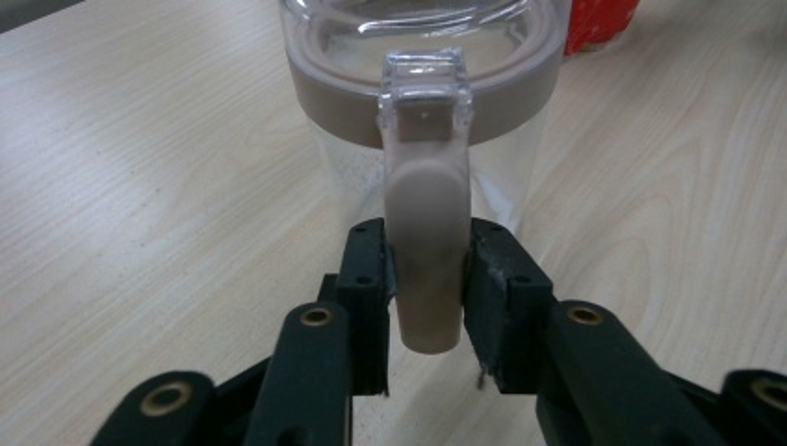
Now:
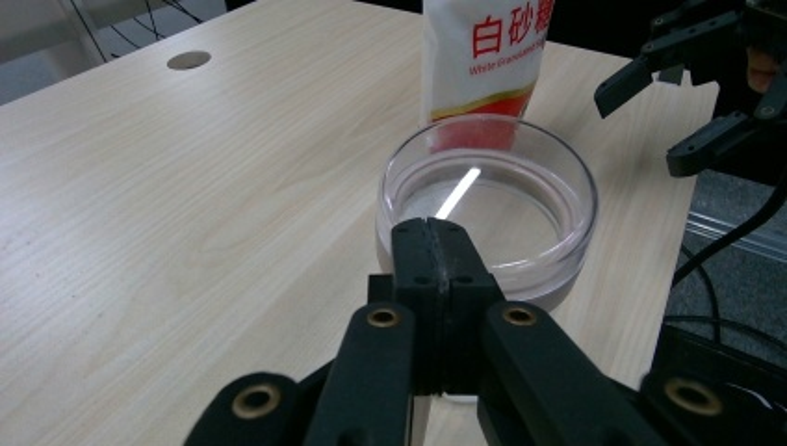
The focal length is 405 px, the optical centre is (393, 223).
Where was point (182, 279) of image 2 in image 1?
[243, 159]
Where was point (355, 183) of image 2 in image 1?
hidden
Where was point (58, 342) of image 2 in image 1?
[116, 213]
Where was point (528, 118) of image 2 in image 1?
[640, 8]
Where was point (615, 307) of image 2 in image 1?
[775, 206]
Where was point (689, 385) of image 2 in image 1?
on the gripper
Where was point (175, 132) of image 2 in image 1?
[235, 26]
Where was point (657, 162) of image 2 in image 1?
out of view
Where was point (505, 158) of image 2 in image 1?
out of view
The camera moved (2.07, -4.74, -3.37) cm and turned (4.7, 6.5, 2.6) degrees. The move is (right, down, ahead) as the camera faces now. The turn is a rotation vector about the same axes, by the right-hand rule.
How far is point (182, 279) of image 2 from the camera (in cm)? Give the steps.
Same point in image 1: (243, 159)
Lens distortion: small
With the camera's turn undone = (243, 159) rotated by (-4.7, -6.5, -2.6) degrees = (188, 199)
Parallax in y = 199 - 279 = -80 px
Pixels from centre = 199 - 223 = -24 px
Depth = (focal length × move down - pixels from centre × move ahead) / parallax = (405 × (-4.74) - (-24) × (-3.37)) / (-80) = (-1919.7 - 80.88) / (-80) = -2000.58 / (-80) = 25.0 cm
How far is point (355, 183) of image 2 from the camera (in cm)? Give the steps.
Same point in image 1: hidden, so can't triangulate
Depth ≈ 30.7 cm
